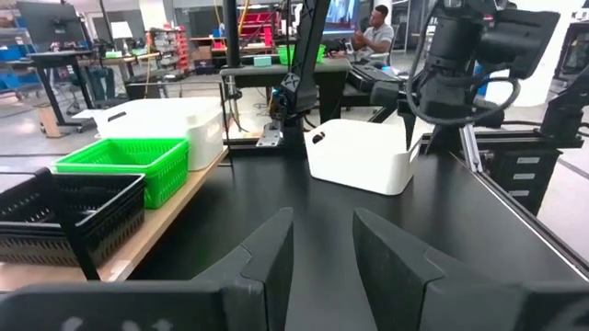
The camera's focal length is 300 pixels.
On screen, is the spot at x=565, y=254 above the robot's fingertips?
No.

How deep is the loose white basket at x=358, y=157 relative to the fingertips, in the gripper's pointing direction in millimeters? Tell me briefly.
378 mm along the approach axis.

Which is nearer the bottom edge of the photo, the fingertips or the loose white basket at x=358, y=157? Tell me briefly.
The fingertips are closer to the bottom edge than the loose white basket at x=358, y=157.

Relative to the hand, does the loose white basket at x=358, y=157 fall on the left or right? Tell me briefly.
Right.

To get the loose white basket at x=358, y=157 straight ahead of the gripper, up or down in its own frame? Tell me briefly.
It's down in the gripper's frame.

